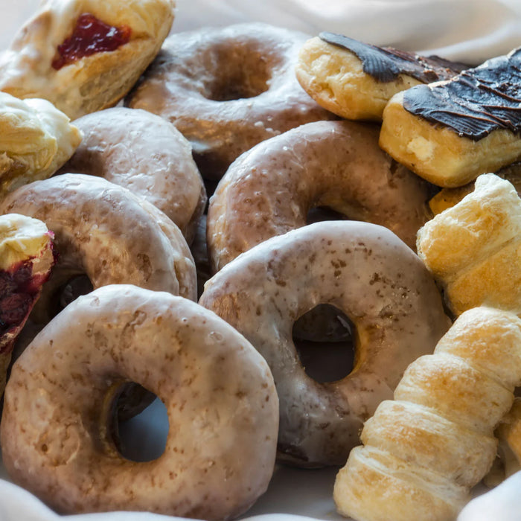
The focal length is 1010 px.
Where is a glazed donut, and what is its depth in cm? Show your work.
Pixel: (356, 292)
Edges: (329, 462), (331, 221)
Apparent size = sqrt((331 - 329)**2 + (462 - 221)**2) = 241 px
Physical size ~ 8.9 cm
Depth = focal length * physical size / apparent size = 1010 * 8.9 / 241 = 37.3 cm
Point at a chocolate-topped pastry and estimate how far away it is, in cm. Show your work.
Pixel: (363, 74)
Edges: (296, 74), (463, 69)
Apparent size = sqrt((463 - 296)**2 + (74 - 69)**2) = 167 px
Physical size ~ 7.1 cm
Depth = focal length * physical size / apparent size = 1010 * 7.1 / 167 = 42.9 cm
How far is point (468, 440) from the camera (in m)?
0.335
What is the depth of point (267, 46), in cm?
51.2
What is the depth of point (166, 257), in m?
0.372
